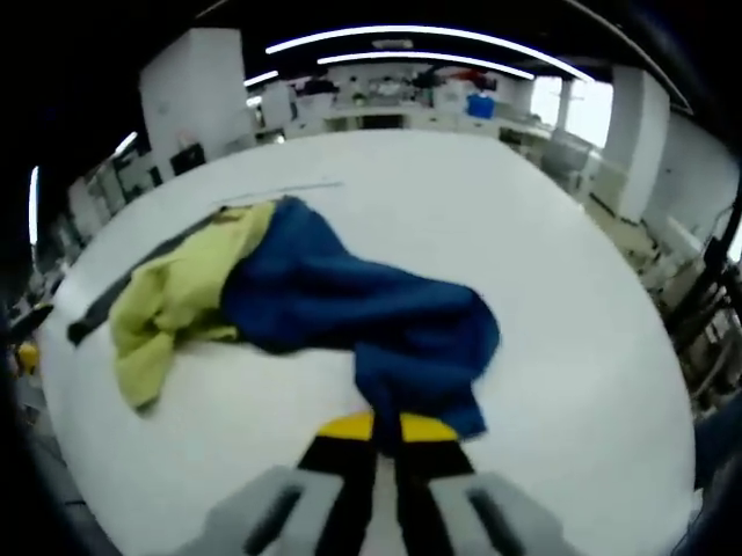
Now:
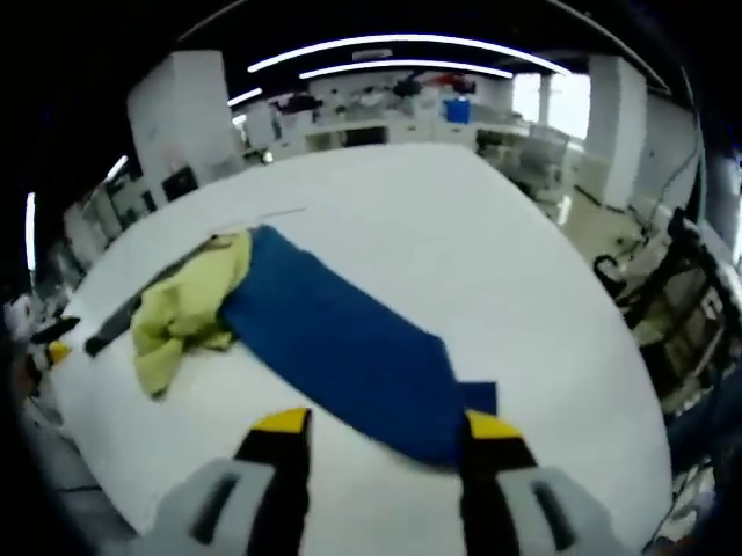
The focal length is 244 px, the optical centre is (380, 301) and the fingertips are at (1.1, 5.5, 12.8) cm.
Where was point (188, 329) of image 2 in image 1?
[180, 320]
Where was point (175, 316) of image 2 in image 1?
[164, 305]
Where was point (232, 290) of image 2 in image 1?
[238, 269]
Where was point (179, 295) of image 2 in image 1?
[168, 279]
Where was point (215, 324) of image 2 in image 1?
[217, 312]
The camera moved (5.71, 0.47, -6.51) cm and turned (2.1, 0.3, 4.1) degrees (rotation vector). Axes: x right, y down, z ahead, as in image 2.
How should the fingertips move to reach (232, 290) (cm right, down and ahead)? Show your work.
Match in image 1: (238, 269)
Lens distortion: too large to triangulate
Estimated depth ≈ 27.2 cm
Right of the camera ≈ -19.1 cm
Down from the camera ≈ -1.4 cm
Offset = (right, down, depth) - fingertips = (-19.1, -1.4, 27.2) - (1.1, 5.5, 12.8) = (-20.2, -6.9, 14.4) cm
If I closed now, would that point be between the fingertips? no
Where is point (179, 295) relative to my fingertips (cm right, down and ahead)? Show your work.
Match in image 1: (168, 279)
Lens distortion: too large to triangulate
Estimated depth ≈ 20.7 cm
Right of the camera ≈ -22.9 cm
Down from the camera ≈ -0.6 cm
Offset = (right, down, depth) - fingertips = (-22.9, -0.6, 20.7) - (1.1, 5.5, 12.8) = (-24.0, -6.1, 7.9) cm
If I closed now, would that point be between the fingertips? no
